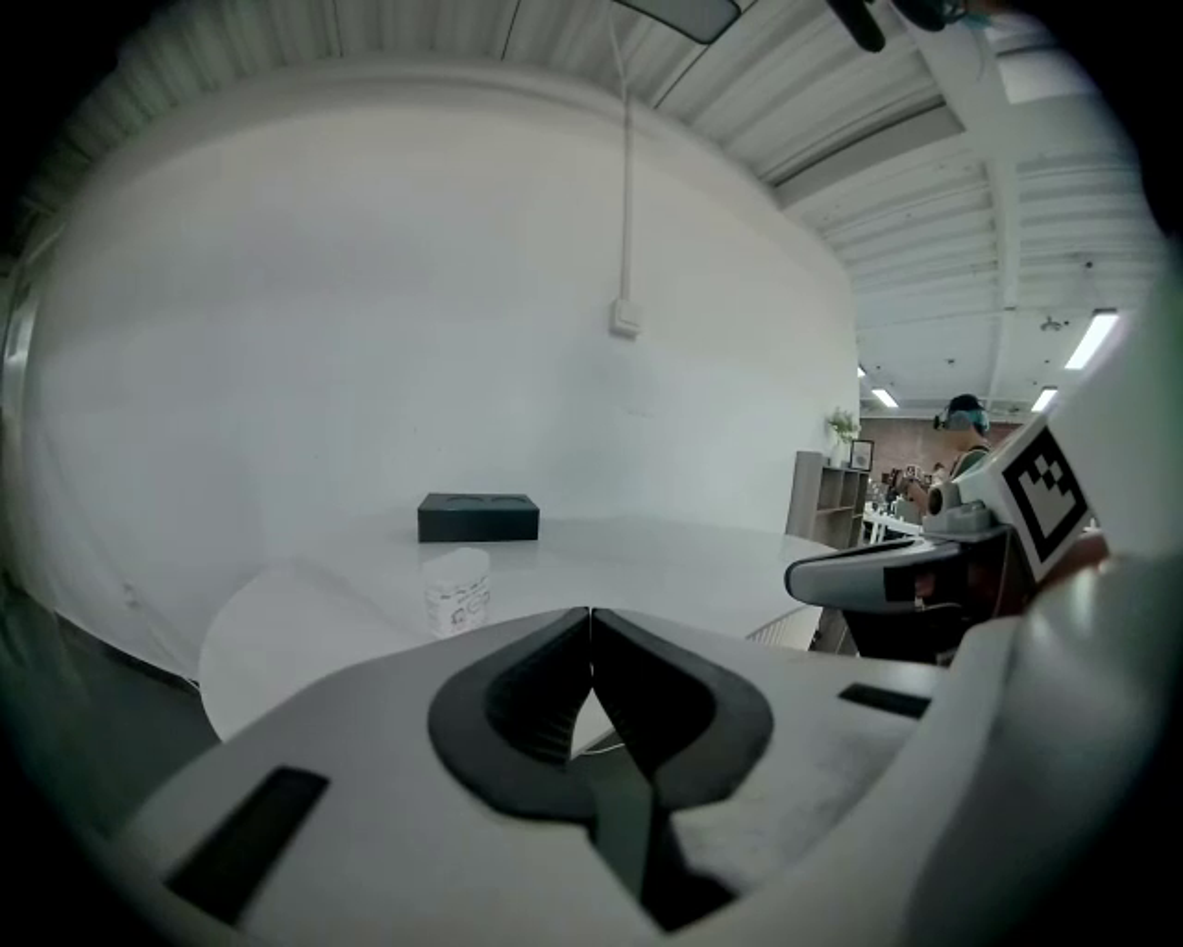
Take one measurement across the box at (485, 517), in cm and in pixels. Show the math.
Actual size ≈ 23.4 cm
Endpoints: (418, 517), (538, 517)
Size in the image = 538 - 418 = 120 px
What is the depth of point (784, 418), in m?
1.097
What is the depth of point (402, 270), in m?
0.495
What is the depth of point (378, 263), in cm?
46.6
